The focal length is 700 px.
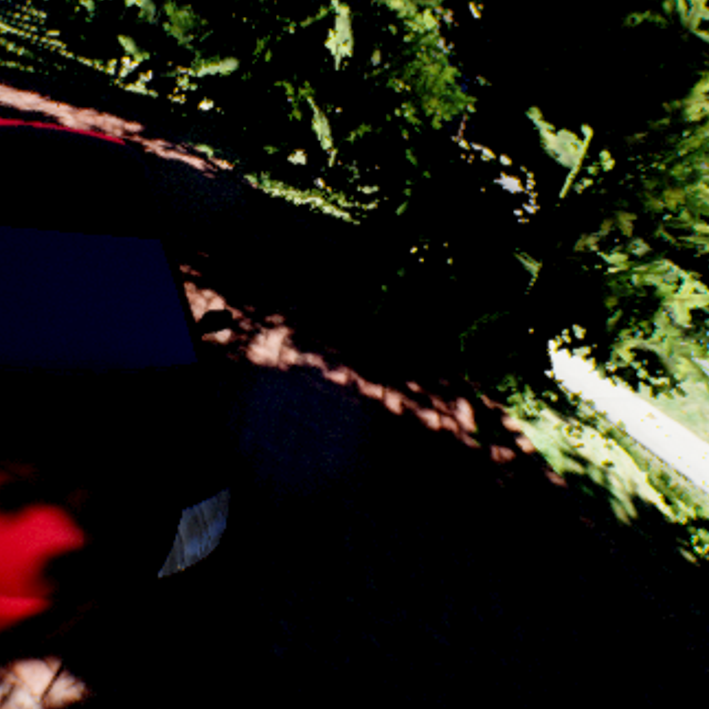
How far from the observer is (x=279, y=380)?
255 inches

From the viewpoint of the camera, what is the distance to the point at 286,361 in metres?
6.76

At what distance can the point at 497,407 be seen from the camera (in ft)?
23.7

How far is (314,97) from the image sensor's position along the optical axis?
10.7 m

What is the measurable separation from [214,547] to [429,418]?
330 centimetres

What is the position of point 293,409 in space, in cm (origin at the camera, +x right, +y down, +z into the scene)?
(-58, 44, 623)

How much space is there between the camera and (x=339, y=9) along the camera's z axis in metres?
9.93

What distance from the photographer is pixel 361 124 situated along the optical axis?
10.8 metres

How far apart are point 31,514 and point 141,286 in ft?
5.39

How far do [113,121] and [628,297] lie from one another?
27.4ft

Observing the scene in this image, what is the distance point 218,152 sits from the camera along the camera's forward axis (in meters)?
11.3

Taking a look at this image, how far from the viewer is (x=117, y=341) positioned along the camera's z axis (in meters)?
4.19

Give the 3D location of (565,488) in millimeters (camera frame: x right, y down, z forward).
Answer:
(1735, 1090, 6578)

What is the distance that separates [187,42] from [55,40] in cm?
2318

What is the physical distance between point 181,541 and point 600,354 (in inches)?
190

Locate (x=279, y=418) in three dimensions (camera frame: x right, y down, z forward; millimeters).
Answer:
(-682, 506, 6064)

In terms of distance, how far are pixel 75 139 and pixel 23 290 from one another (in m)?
1.88

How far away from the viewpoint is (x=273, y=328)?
713 centimetres
